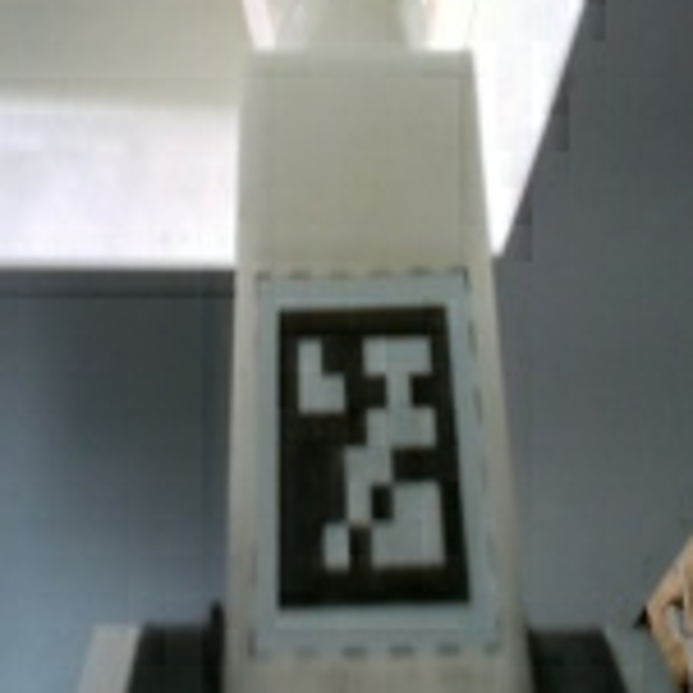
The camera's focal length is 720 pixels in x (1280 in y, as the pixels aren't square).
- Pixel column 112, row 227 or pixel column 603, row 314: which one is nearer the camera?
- Pixel column 112, row 227, it seems.
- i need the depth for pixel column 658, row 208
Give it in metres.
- Somewhere near 0.212 m.
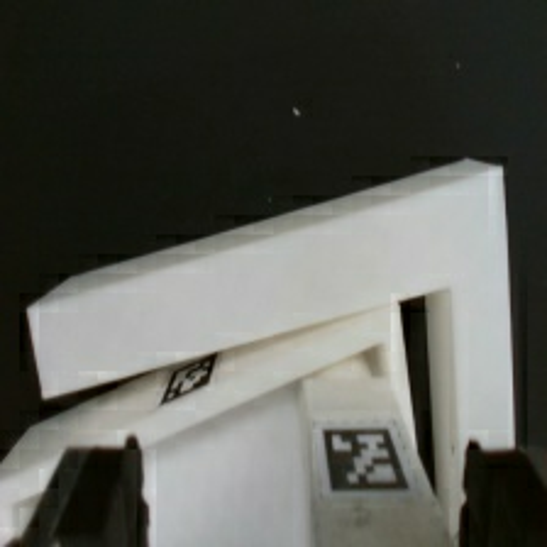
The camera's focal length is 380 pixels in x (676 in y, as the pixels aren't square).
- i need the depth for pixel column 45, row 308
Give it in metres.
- Somewhere near 0.140 m.
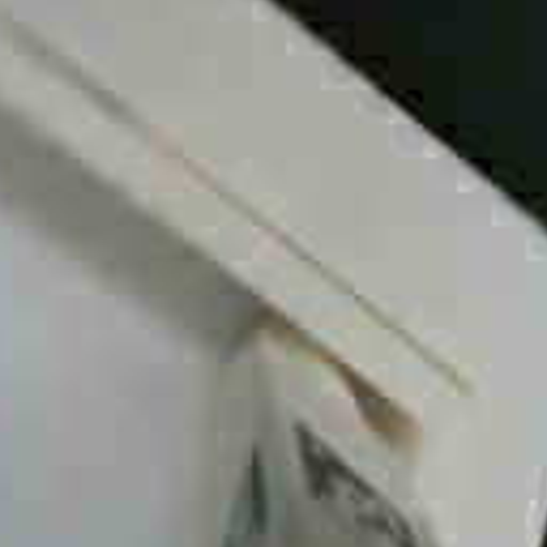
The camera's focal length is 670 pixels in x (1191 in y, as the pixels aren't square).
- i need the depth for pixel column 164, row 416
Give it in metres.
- Somewhere near 0.148 m.
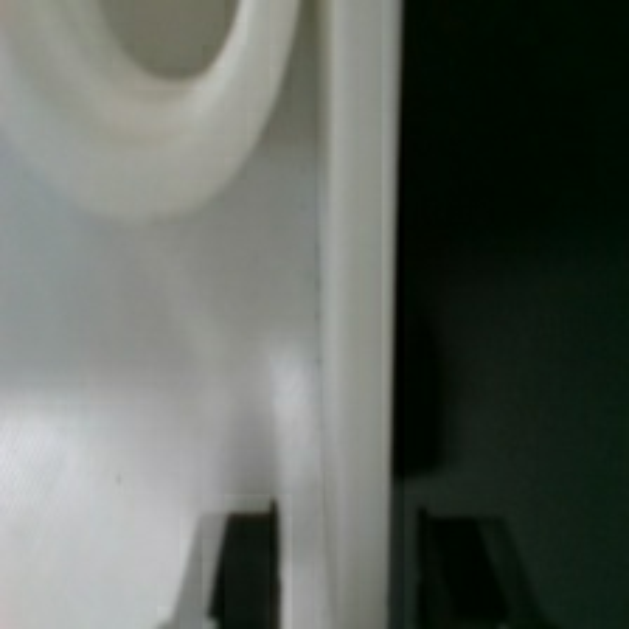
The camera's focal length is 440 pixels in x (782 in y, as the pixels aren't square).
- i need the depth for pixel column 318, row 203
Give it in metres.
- Somewhere near 0.074 m.
